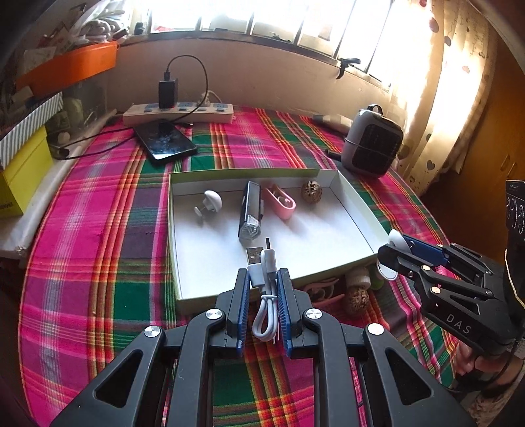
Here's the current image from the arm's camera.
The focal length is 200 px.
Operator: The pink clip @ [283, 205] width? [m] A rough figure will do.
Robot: 0.03 m
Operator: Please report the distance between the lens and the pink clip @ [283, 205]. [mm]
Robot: 245 mm
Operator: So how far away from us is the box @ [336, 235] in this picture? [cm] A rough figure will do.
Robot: 25 cm
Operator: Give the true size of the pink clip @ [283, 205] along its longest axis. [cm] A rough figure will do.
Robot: 4 cm
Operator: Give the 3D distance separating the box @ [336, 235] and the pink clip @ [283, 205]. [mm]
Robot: 78 mm
